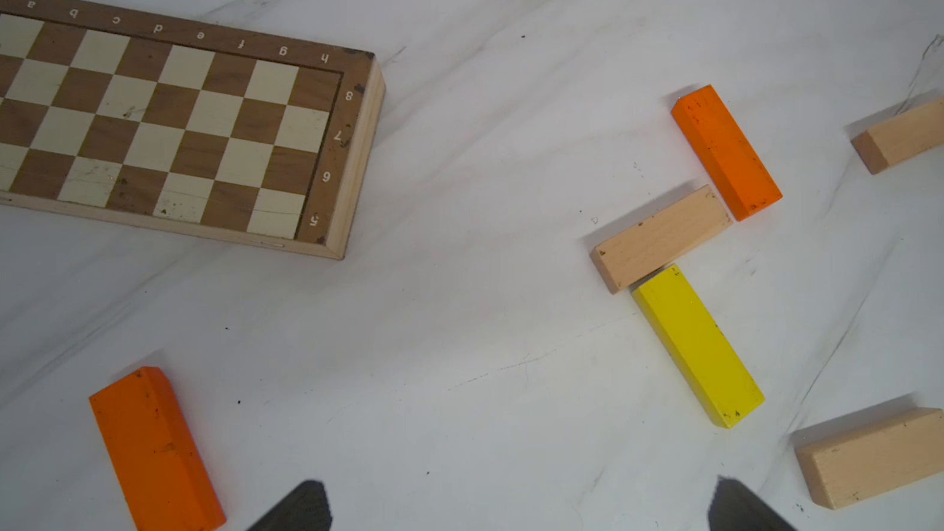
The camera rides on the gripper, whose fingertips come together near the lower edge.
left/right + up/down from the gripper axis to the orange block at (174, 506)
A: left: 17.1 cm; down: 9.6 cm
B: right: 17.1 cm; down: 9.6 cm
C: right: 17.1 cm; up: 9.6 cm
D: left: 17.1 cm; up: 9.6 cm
A
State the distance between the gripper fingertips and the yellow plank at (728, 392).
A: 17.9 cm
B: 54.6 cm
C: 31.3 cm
A
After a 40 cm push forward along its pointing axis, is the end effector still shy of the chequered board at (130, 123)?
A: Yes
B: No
B
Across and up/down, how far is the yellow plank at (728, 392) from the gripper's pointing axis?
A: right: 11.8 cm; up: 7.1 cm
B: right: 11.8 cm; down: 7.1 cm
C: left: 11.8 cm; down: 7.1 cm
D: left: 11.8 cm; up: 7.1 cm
B
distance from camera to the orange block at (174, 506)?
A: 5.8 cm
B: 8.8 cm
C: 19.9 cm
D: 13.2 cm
C
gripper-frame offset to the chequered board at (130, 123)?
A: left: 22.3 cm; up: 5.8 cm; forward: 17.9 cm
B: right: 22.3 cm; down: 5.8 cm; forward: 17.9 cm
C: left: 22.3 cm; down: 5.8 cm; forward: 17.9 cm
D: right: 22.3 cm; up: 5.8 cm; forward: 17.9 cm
A
